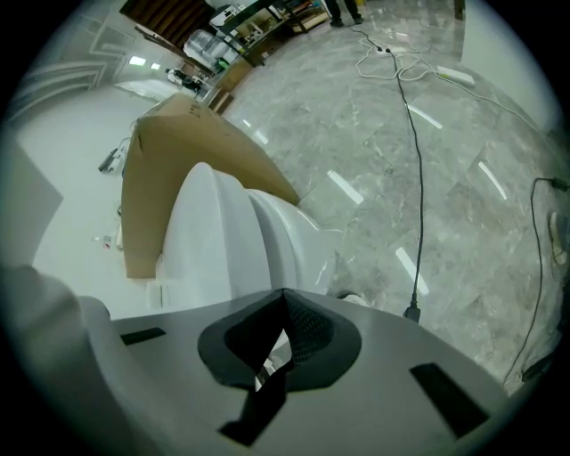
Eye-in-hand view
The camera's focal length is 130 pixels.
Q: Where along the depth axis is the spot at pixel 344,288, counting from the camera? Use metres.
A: 0.499
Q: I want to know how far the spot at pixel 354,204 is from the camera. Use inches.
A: 20.4
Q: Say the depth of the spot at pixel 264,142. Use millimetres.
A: 895
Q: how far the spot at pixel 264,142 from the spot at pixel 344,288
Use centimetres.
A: 103.6
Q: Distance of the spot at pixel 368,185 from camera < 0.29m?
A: No
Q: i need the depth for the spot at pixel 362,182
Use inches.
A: 19.9
